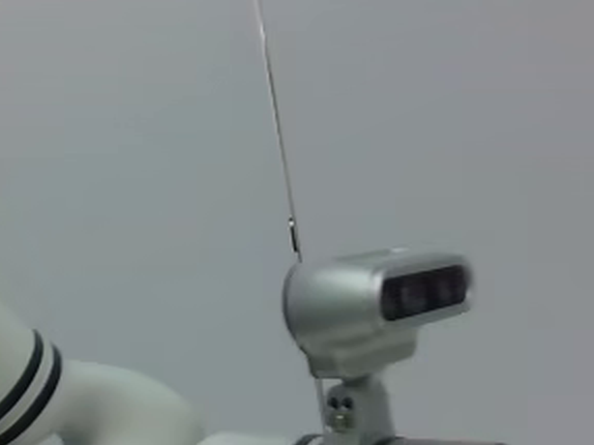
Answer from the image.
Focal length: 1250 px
how about pixel (547, 174), is it farther than 2000 millimeters from the camera
Return a boolean.
false
Pixel (48, 7) to pixel (545, 174), how far? Reply in plain English.
approx 366 millimeters
Distance of pixel (247, 42) relative to pixel (547, 174)? Reply in plain English.
Roughly 230 millimeters.
depth of pixel (545, 174)
Reply in plain English.
Roughly 902 millimeters from the viewpoint.
Find the depth of pixel (247, 42). Reply in plain English.
Depth: 879 millimeters.
Please compute the straight-line distance between pixel (321, 245) and pixel (11, 230). Reply in plain English.
The distance is about 218 millimeters.
How much distance separates the camera from pixel (48, 7)? Reply in plain English.
866 millimeters from the camera.
Estimate the camera's range to pixel (321, 245). Reply in plain English.
About 884 millimeters from the camera.
